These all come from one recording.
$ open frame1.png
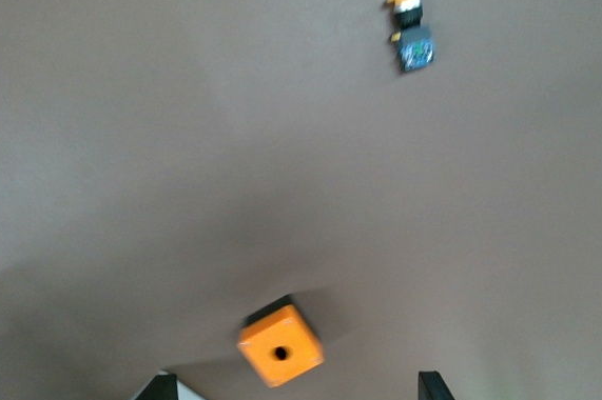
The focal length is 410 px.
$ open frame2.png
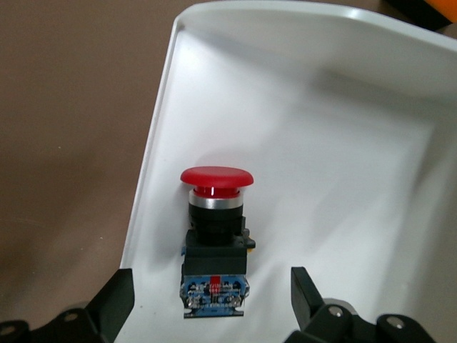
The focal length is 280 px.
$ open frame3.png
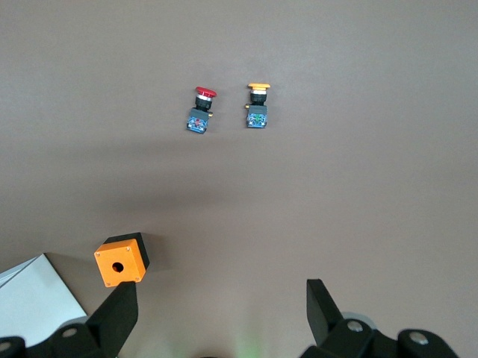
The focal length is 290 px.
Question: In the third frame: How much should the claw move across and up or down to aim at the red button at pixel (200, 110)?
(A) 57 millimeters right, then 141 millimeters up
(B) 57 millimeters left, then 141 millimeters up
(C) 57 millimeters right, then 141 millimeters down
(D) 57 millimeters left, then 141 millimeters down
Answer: (B) 57 millimeters left, then 141 millimeters up

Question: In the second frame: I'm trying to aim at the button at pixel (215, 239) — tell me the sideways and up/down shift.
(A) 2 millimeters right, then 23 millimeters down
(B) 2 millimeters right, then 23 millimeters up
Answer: (B) 2 millimeters right, then 23 millimeters up

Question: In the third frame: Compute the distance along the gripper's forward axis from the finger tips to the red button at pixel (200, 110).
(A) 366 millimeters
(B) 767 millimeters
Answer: (A) 366 millimeters

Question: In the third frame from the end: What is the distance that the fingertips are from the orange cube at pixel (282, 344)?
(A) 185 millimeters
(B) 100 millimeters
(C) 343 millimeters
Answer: (C) 343 millimeters

